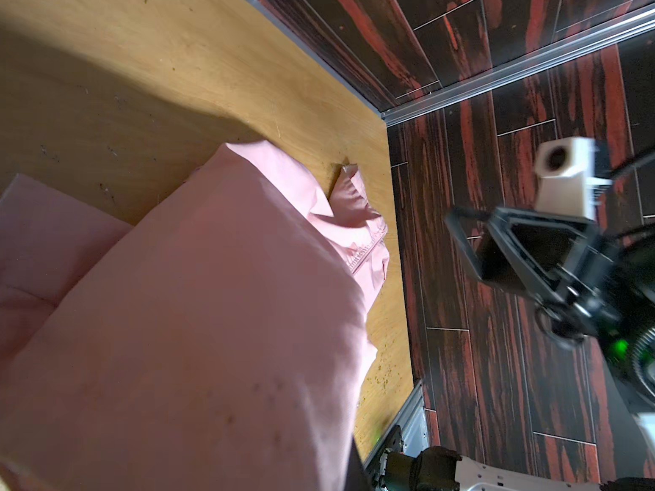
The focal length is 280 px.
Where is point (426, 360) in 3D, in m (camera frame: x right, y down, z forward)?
(0.279, 0.307, 0.818)

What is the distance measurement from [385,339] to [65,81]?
64.6 centimetres

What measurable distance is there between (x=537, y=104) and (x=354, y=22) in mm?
477

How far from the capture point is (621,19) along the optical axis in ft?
1.906

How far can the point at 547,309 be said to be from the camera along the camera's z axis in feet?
0.764

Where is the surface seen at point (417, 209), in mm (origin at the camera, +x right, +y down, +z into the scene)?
(257, -96, 828)

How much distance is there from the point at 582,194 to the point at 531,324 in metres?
0.559

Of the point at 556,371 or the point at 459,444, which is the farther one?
the point at 459,444

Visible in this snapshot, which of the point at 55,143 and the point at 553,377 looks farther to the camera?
the point at 553,377

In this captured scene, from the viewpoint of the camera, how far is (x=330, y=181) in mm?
531

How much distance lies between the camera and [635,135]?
1.966 ft

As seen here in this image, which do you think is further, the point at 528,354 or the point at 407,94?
the point at 407,94

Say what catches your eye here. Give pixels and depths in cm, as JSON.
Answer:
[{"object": "zip", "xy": [364, 255], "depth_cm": 49.8}]

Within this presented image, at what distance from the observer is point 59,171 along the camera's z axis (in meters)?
0.203

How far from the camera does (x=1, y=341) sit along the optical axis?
0.519 ft

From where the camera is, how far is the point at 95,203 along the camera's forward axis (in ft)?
0.719

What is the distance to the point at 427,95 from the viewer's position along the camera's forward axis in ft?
2.554

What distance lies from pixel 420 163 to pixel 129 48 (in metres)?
0.720
